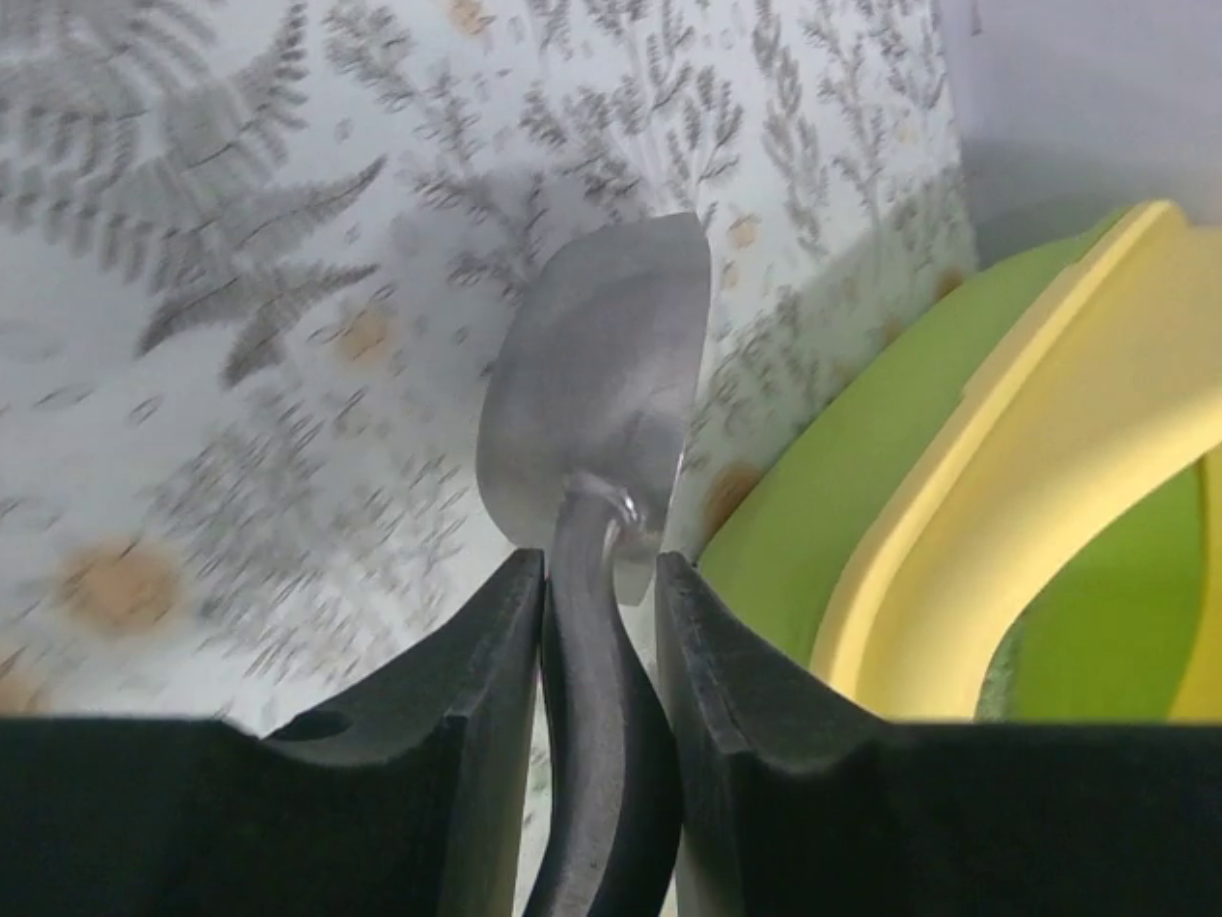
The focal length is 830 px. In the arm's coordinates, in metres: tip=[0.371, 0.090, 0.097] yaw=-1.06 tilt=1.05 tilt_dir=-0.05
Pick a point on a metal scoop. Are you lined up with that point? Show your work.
Metal scoop: pixel (601, 367)
Going straight down, the gripper lands at: (600, 567)
Offset right in the picture ≈ 0.008 m
Offset up in the picture ≈ 0.037 m
Picture right, in the arm's axes = (cos(yaw), sin(yaw)) = (cos(-1.06), sin(-1.06)) = (0.489, -0.872)
Picture up, in the arm's axes = (-sin(yaw), cos(yaw)) = (0.872, 0.489)
Move = offset right * picture right + offset up * picture up = 0.008 * (0.489, -0.872) + 0.037 * (0.872, 0.489) = (0.036, 0.011) m
Goal = tip + move = (0.371, 0.090) + (0.036, 0.011) = (0.407, 0.101) m
Length of the move = sqrt(0.036^2 + 0.011^2) = 0.038 m
Lined up (within 0.02 m)? 0.038 >= 0.02, so no
